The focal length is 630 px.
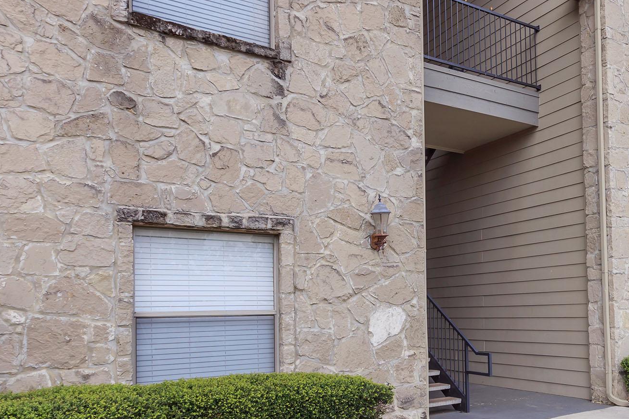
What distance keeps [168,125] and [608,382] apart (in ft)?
20.2

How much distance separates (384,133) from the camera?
20.7 feet

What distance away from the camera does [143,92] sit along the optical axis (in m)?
5.34

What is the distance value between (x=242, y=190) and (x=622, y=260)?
5.23 m

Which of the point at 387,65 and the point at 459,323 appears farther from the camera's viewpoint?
the point at 459,323

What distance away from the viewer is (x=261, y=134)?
5749mm

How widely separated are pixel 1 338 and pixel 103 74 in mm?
2080

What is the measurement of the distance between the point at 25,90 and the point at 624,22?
7.44m

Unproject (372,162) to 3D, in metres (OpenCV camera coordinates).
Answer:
(0.58, -0.47, 6.22)

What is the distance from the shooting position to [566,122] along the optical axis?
28.1 feet

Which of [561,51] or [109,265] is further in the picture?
[561,51]

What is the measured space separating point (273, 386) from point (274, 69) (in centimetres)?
280

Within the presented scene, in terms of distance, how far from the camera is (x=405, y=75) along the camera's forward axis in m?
6.50

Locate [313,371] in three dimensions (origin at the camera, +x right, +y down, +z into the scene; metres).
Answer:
(0.01, 1.46, 5.71)

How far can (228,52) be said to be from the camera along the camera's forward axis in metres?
5.71

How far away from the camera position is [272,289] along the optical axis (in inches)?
225

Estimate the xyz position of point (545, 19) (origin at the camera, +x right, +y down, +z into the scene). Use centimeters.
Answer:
(349, -287, 907)

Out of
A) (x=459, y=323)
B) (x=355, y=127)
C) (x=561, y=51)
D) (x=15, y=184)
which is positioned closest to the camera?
(x=15, y=184)

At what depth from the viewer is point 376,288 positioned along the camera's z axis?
609cm

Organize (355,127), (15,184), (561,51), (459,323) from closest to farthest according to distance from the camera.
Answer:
(15,184) < (355,127) < (561,51) < (459,323)

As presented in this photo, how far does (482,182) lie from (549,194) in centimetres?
156

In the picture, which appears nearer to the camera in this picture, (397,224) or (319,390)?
(319,390)

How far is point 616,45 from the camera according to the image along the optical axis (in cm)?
814
